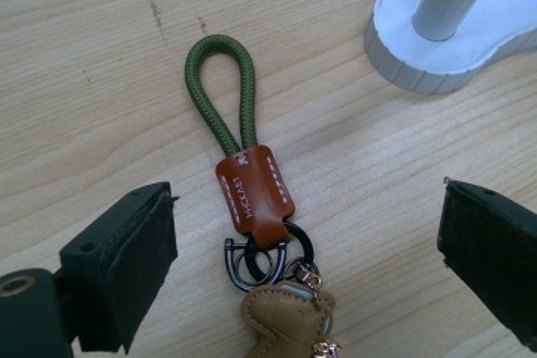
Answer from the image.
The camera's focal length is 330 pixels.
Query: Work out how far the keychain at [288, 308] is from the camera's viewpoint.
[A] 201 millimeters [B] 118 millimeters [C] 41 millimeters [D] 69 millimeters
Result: B
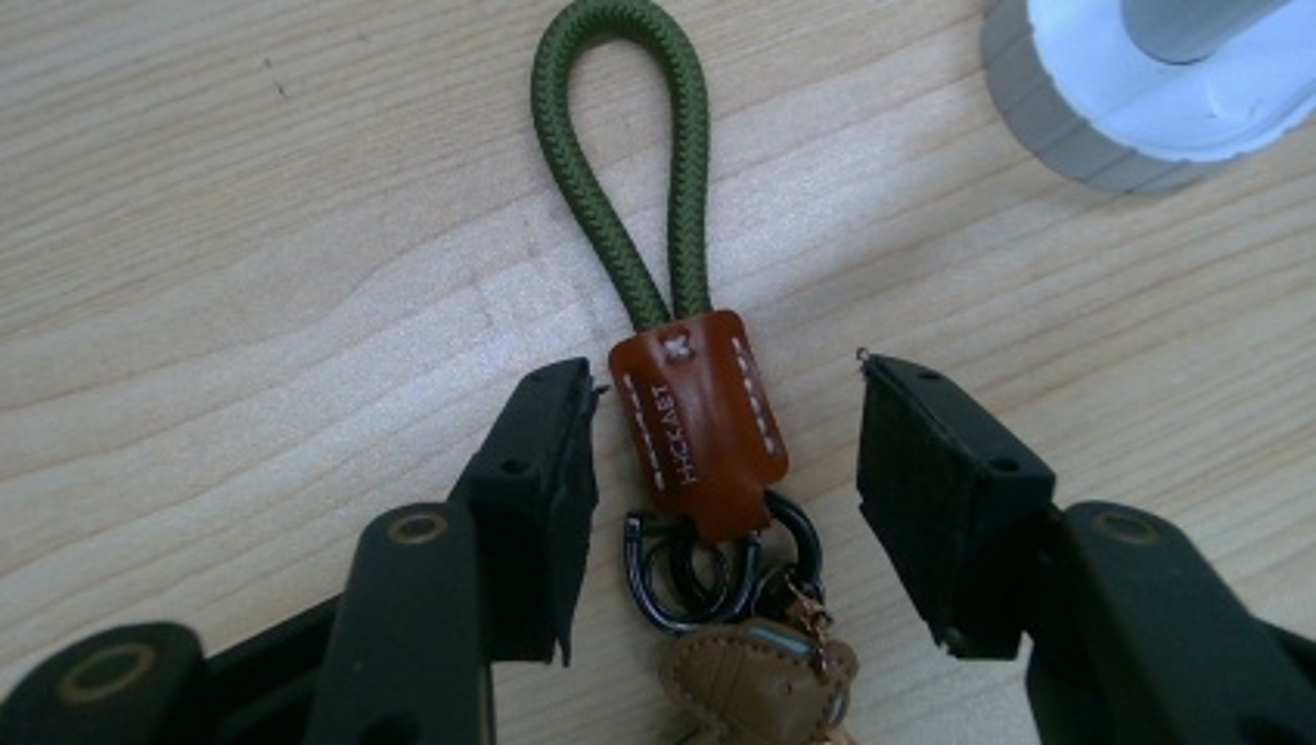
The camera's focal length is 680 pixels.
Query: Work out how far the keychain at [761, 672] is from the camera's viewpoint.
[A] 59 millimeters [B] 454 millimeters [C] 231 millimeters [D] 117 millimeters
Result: D
